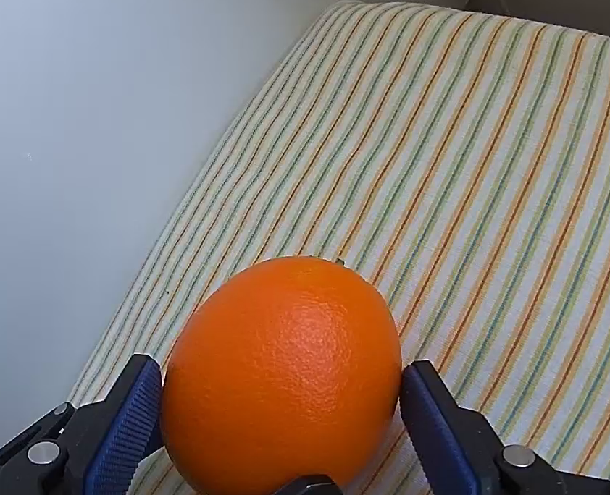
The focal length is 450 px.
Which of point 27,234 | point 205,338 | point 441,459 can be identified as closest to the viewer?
point 441,459

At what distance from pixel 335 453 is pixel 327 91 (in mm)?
141

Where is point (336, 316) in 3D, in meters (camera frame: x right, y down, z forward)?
(0.007, 0.016, 0.104)

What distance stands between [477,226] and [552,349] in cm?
4.2

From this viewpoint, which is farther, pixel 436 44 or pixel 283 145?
pixel 283 145

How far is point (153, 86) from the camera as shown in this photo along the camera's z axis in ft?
0.536

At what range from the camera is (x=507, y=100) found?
133 millimetres

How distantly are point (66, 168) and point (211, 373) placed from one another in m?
0.106

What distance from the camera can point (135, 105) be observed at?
162 mm

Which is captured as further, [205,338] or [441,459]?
[205,338]

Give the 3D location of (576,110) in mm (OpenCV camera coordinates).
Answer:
(86, -43, 117)

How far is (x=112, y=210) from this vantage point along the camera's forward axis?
6.79 inches

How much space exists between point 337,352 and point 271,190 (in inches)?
3.56

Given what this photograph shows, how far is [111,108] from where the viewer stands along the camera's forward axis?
0.155 meters

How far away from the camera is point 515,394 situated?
0.330ft

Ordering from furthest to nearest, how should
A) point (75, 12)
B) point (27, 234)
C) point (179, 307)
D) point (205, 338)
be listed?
point (179, 307) > point (27, 234) > point (75, 12) > point (205, 338)

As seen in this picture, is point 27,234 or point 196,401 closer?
point 196,401

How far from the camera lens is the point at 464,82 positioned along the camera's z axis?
5.68 inches

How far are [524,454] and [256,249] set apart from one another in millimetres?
119

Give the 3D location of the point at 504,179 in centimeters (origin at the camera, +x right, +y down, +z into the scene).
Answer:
(6.0, -2.1, 12.4)

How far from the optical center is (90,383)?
0.190 m

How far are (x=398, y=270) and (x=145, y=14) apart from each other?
133 millimetres

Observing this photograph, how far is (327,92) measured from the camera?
0.179 m
